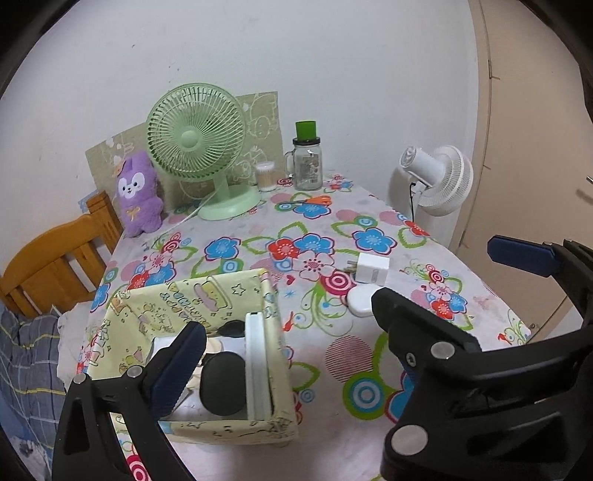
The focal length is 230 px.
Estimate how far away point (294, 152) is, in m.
0.542
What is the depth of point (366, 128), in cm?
67.8
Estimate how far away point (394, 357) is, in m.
0.233
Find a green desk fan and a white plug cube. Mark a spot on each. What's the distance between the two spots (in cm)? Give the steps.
Green desk fan: at (196, 124), depth ≈ 33.7 cm
White plug cube: at (371, 268), depth ≈ 30.6 cm
Gap in the image plane ≈ 39.0 cm
Depth gap = 33.7 − 30.6 = 3.1 cm
Distance = √(gap in the image plane² + depth gap²) = √(39.0² + 3.1²) = 39.1 cm
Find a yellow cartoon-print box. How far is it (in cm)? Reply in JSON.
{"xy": [143, 314], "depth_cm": 22.9}
